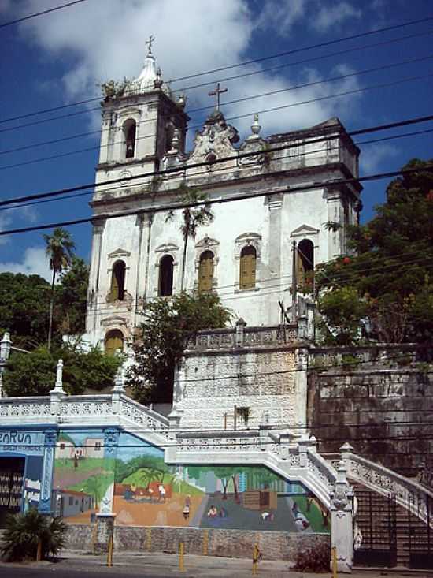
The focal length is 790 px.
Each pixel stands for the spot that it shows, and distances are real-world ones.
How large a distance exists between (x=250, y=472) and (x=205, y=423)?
5.51 metres

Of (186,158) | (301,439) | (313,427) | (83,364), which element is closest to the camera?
(301,439)

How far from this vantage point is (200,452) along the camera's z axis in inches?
950

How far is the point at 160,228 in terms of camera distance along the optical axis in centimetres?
4066

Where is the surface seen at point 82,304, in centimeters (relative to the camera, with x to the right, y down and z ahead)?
(-770, 90, 4516)

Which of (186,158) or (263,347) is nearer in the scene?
(263,347)

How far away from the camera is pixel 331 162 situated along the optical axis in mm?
36750

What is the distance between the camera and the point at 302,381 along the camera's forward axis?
27281 mm

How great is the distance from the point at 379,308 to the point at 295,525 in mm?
9792

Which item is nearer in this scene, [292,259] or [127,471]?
[127,471]

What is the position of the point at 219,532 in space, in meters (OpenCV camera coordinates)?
(0.08, 6.99, 22.62)

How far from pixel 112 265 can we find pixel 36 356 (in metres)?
10.7

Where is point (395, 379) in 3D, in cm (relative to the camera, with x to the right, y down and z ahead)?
(585, 296, 2570)

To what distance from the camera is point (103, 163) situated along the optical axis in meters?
43.1

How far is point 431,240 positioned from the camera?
2977 cm

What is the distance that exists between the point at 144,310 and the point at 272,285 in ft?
21.1

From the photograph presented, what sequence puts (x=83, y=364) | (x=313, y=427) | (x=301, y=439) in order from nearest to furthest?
1. (x=301, y=439)
2. (x=313, y=427)
3. (x=83, y=364)

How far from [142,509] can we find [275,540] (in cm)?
471

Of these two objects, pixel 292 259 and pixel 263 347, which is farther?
pixel 292 259

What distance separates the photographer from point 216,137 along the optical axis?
41.1m

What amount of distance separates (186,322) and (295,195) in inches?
385

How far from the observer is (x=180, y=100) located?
4488 centimetres

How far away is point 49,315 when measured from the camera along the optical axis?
41969mm
